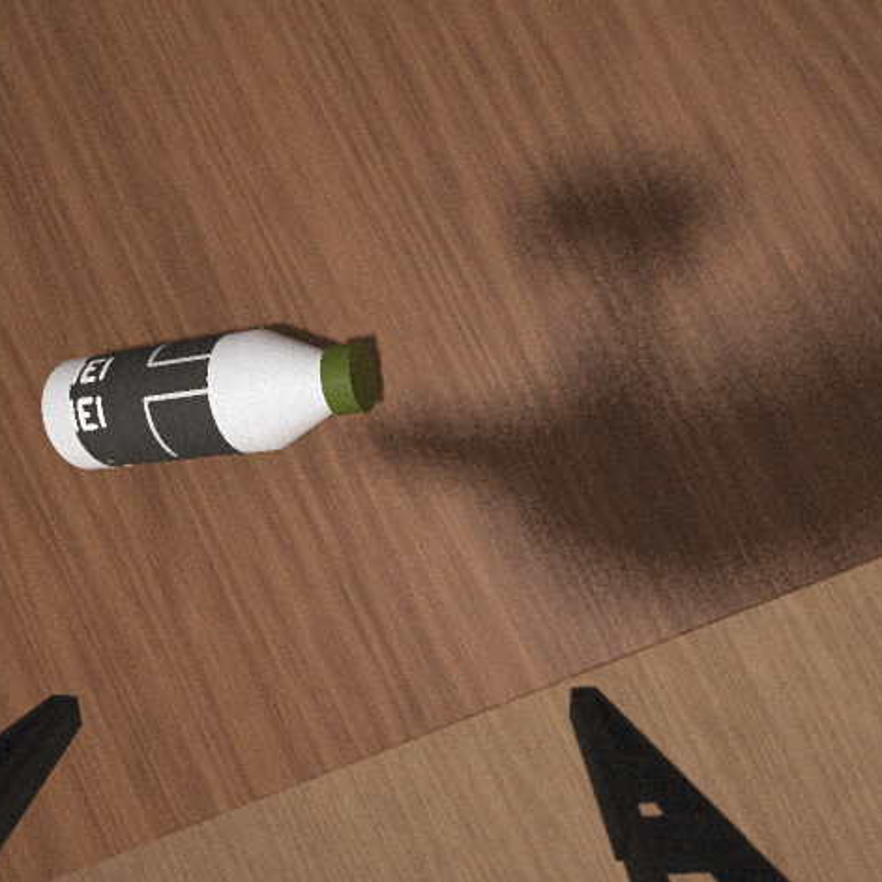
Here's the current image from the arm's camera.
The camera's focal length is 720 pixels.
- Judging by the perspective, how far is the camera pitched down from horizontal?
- 74°
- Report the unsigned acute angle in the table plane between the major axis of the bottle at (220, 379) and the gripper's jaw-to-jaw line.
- 6°
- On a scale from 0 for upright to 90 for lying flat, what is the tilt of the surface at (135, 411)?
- 82°
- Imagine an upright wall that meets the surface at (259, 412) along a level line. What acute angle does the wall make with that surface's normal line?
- 36°
